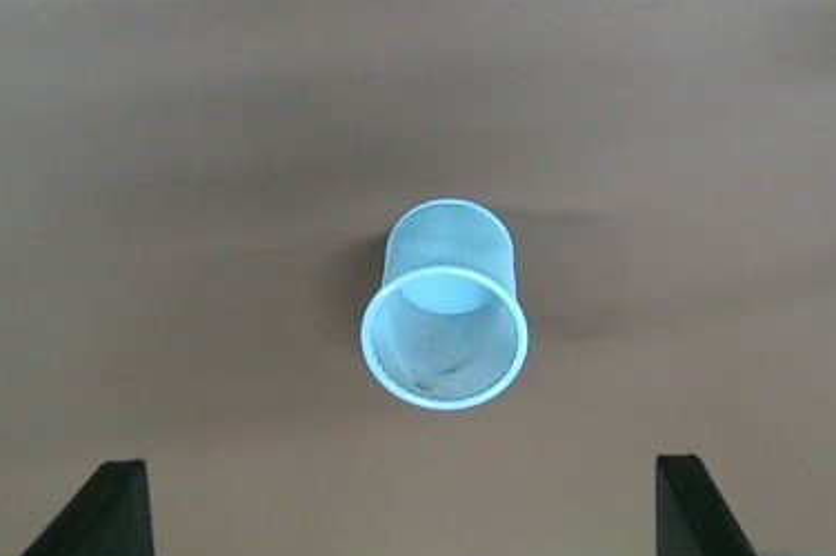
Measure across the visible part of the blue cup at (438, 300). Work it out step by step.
Physical size ≈ 12.5 cm
Edge pixels: (422, 206), (457, 408)
Apparent size = √((457 − 422)² + (408 − 206)²) = 205 px
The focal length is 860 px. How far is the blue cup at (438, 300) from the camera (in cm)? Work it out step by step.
Depth = focal length × physical size ÷ apparent size = 860 × 12.5 ÷ 205 = 52.4 cm
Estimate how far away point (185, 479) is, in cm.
61.9
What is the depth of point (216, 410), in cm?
59.8
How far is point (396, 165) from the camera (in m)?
0.534
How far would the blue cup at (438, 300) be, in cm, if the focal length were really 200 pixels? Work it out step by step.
Depth = focal length × physical size ÷ apparent size = 200 × 12.5 ÷ 205 = 12.2 cm
